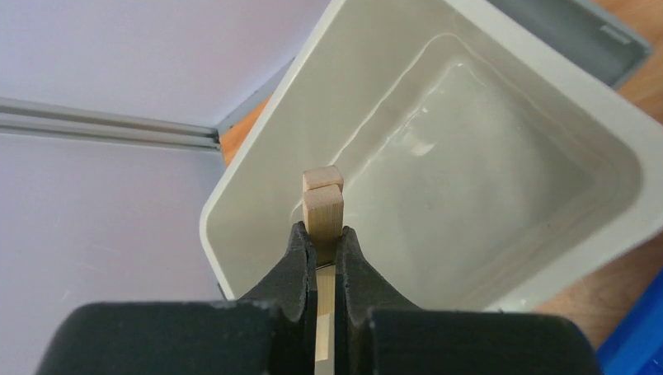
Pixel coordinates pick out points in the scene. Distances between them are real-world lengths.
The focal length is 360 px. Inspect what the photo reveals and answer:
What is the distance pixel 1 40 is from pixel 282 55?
0.29m

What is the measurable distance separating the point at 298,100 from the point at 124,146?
35.5cm

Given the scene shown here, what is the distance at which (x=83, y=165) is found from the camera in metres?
0.46

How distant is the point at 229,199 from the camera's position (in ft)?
1.08

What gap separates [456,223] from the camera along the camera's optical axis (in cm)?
32.6

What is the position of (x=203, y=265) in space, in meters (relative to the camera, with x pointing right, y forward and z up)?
(-0.189, 0.524, -0.116)

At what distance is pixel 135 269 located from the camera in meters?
0.46

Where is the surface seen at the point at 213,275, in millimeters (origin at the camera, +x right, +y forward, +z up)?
(-176, 527, -131)

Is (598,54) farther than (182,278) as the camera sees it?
No

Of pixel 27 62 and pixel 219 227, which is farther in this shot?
pixel 27 62

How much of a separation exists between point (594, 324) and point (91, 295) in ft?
1.65

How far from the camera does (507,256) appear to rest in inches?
11.62

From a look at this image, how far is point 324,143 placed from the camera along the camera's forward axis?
0.34 metres

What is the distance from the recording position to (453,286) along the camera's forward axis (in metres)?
0.33

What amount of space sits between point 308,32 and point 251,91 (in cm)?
13.5

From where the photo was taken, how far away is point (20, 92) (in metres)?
0.41
